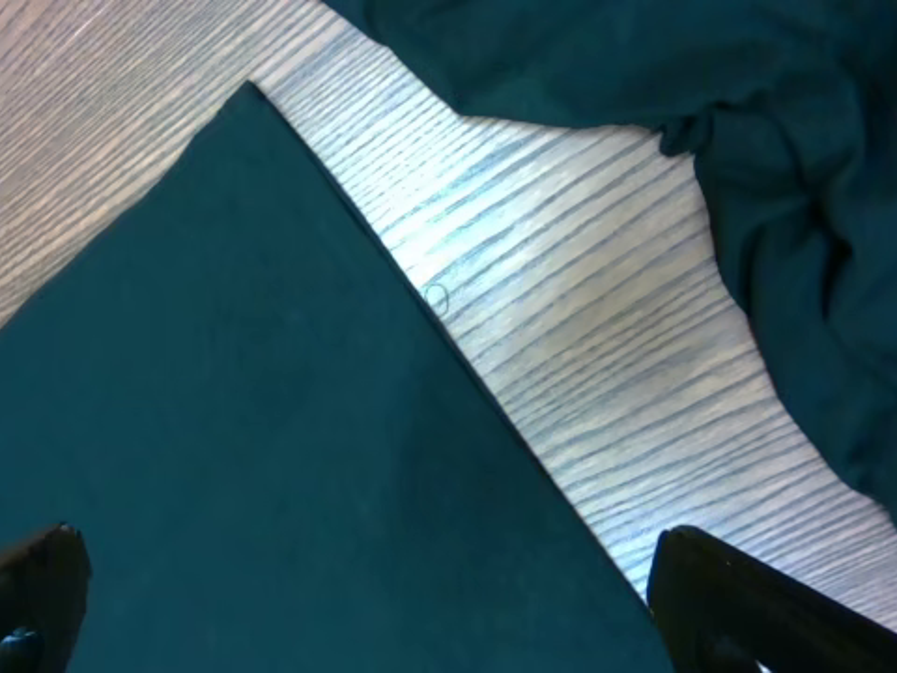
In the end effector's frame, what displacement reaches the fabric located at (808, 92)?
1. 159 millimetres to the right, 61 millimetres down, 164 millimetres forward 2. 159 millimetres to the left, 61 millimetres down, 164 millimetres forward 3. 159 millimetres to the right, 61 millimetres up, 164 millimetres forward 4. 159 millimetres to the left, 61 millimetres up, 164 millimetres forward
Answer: 3
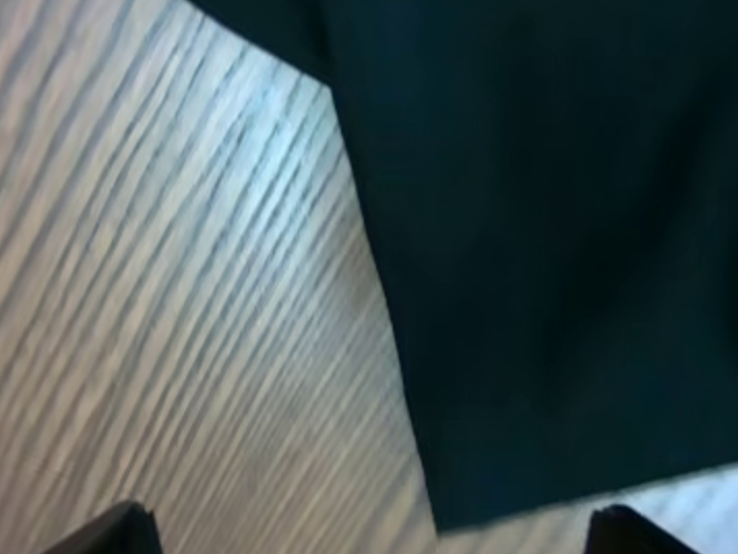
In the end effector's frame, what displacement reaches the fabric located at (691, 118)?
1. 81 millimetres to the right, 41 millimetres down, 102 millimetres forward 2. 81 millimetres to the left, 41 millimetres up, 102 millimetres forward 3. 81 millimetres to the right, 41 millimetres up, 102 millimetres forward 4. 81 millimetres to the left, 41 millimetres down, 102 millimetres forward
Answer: 3
